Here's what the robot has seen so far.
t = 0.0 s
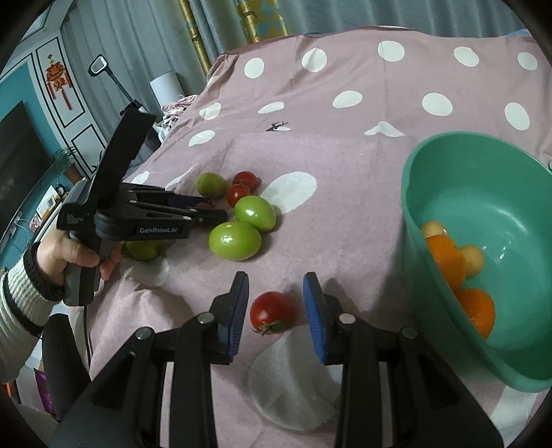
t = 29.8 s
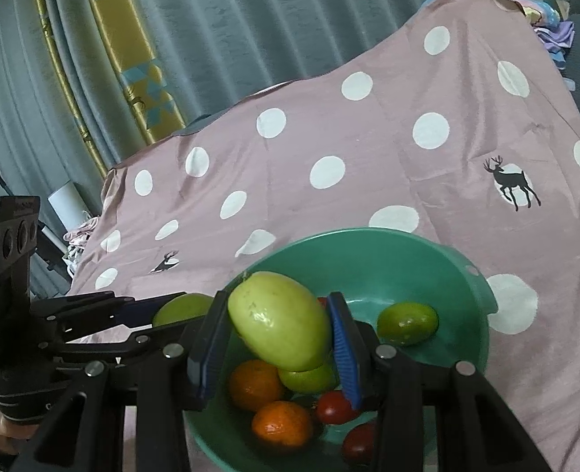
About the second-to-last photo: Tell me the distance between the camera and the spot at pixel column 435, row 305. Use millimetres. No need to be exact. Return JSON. {"answer_mm": 68}
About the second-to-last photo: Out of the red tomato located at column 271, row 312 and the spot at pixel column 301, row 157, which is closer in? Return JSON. {"answer": "red tomato located at column 271, row 312"}
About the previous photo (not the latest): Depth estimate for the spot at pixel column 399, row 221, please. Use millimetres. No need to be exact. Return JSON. {"answer_mm": 136}
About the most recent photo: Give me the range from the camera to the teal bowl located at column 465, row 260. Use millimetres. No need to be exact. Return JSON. {"answer_mm": 160}
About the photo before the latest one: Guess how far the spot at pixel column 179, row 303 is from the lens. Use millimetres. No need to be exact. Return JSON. {"answer_mm": 171}
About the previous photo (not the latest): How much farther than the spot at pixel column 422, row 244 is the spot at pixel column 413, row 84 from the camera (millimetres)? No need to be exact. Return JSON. {"answer_mm": 234}
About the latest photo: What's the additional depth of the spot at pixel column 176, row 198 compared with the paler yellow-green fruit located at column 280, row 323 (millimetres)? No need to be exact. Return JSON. {"answer_mm": 548}
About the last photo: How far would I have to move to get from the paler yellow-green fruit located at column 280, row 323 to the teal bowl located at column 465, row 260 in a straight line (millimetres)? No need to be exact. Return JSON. {"answer_mm": 142}
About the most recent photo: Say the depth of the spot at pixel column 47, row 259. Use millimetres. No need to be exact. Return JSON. {"answer_mm": 1086}
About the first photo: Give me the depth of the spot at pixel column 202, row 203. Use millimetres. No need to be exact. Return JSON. {"answer_mm": 241}
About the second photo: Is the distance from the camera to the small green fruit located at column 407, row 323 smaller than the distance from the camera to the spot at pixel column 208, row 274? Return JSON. {"answer": true}
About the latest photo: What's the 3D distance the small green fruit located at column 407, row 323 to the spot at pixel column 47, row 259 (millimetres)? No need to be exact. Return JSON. {"answer_mm": 1706}
